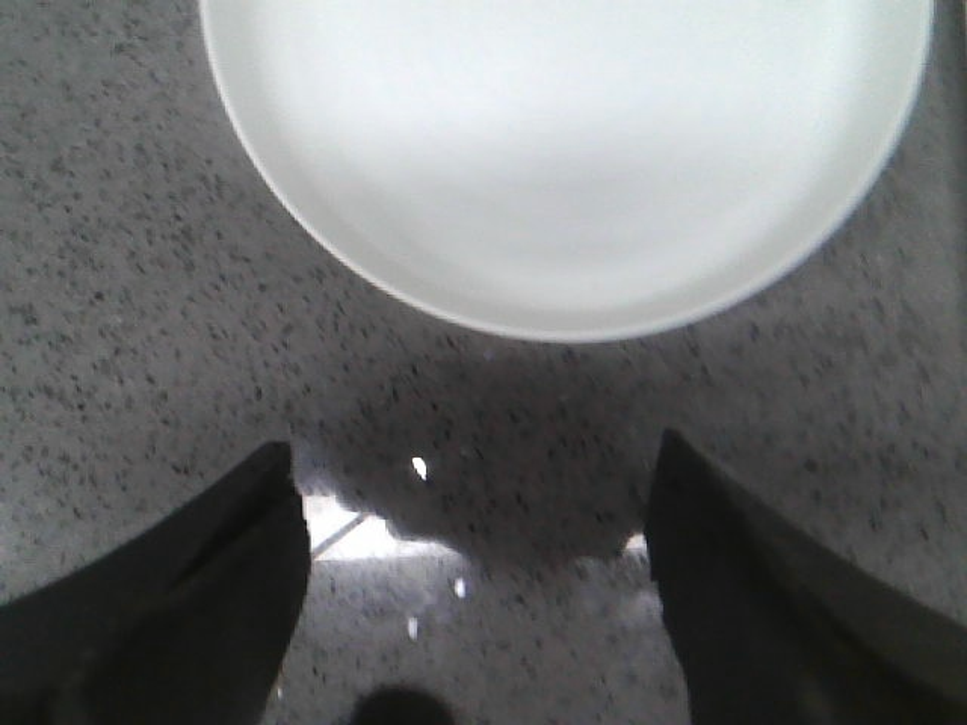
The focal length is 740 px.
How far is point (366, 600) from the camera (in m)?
0.198
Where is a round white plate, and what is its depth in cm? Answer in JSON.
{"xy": [541, 169], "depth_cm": 20.4}
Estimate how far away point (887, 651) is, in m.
0.065
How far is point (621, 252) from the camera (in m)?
0.198
